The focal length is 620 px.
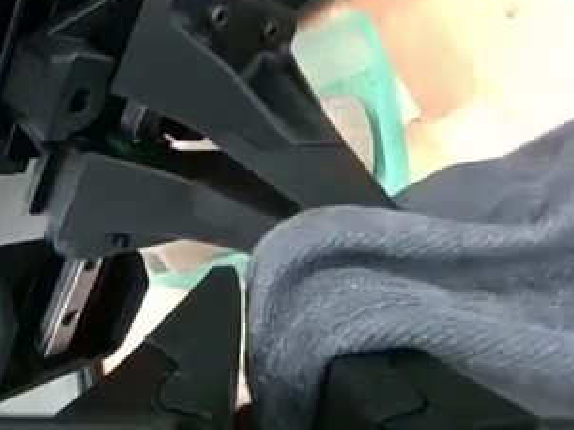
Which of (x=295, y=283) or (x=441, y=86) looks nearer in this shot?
(x=295, y=283)

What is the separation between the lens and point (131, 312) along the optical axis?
0.717 ft

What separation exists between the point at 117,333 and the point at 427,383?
168 millimetres

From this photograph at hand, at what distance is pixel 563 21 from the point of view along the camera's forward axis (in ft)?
1.59

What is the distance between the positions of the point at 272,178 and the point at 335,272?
0.167 feet

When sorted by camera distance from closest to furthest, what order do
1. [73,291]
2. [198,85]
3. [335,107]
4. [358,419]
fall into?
1. [358,419]
2. [198,85]
3. [73,291]
4. [335,107]

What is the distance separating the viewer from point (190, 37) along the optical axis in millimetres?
140

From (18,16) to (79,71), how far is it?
2.0 cm

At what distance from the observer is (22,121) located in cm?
14.9

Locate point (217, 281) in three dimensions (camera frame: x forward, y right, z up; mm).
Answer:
(94, -11, -10)

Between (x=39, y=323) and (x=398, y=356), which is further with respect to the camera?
(x=39, y=323)

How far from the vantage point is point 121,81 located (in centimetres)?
14.8

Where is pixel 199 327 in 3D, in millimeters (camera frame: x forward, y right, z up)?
(78, -11, -14)

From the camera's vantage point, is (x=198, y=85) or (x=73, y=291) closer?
(x=198, y=85)

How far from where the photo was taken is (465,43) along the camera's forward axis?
52.1 cm

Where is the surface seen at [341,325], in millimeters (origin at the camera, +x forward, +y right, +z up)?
(83, 7, -14)

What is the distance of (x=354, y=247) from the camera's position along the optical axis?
101 mm

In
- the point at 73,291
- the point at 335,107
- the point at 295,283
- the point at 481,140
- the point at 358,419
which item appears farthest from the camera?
the point at 335,107

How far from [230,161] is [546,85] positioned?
38.1 cm

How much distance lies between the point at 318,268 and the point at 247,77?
71 millimetres

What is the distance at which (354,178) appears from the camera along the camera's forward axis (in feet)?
0.47

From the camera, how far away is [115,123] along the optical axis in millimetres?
161

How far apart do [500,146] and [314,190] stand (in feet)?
1.21
